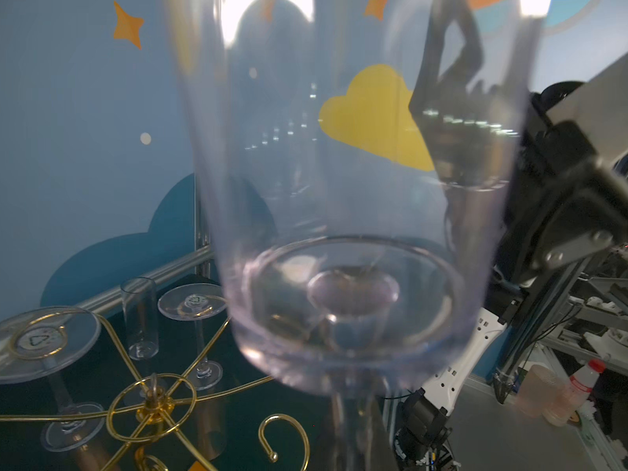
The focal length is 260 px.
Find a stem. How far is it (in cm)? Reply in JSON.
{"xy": [345, 445], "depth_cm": 7.5}
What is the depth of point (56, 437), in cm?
24.6
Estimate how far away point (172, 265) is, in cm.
79.0
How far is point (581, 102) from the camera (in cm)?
15.7
